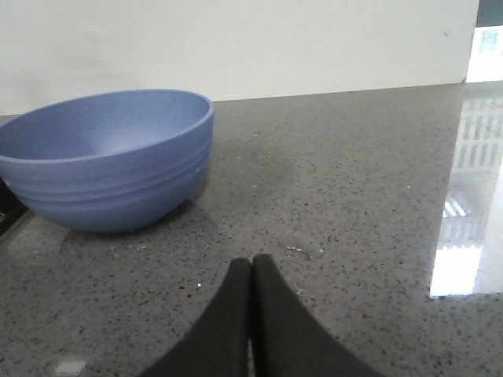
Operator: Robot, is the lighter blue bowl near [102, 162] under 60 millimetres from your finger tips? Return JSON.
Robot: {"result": false}
